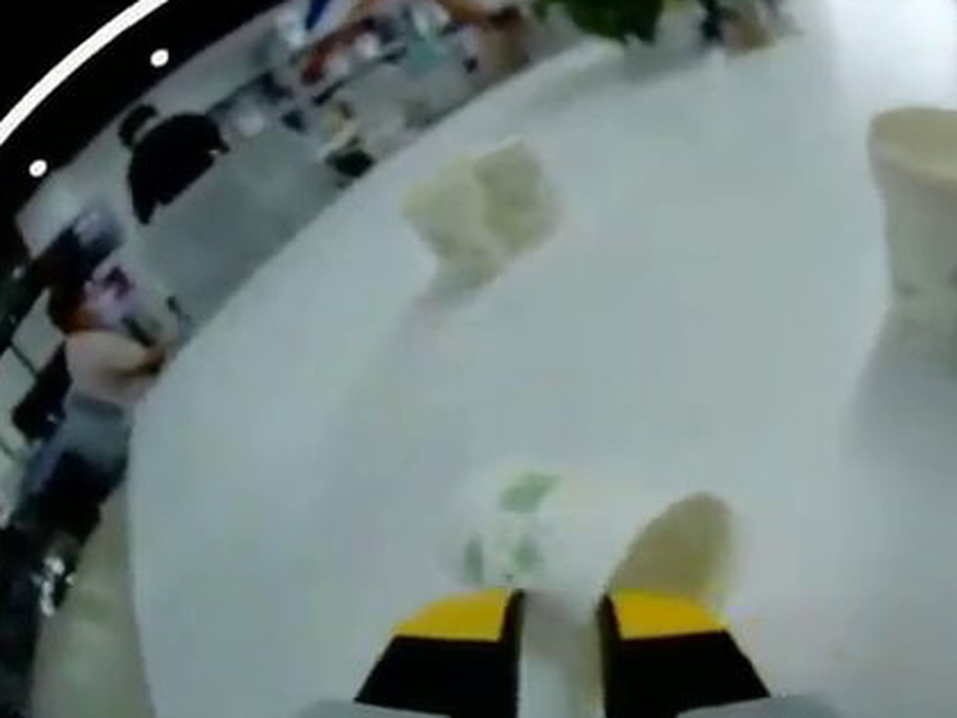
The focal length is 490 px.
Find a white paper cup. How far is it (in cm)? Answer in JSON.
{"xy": [443, 208], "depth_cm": 34.6}
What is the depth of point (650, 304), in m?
0.281
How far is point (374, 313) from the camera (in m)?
0.438
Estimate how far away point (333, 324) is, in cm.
46.8
